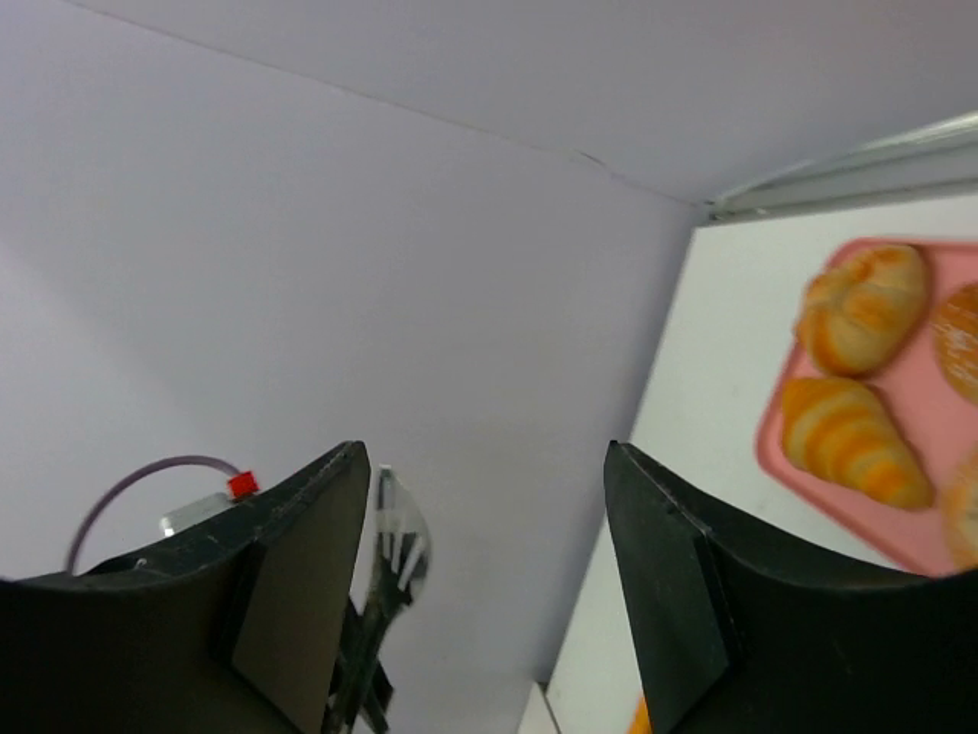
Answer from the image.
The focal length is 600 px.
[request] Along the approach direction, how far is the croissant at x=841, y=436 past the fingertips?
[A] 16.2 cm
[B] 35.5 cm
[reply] A
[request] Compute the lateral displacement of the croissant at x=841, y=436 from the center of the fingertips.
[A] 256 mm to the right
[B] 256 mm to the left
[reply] A
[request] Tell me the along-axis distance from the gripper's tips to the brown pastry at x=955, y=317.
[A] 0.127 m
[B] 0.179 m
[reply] B
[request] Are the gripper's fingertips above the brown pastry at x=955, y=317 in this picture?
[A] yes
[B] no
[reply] B
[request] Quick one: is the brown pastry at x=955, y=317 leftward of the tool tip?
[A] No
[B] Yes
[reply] A
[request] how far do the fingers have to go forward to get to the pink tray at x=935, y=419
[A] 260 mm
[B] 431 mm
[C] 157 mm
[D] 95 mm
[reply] C
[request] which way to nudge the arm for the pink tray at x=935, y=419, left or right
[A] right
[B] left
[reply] A
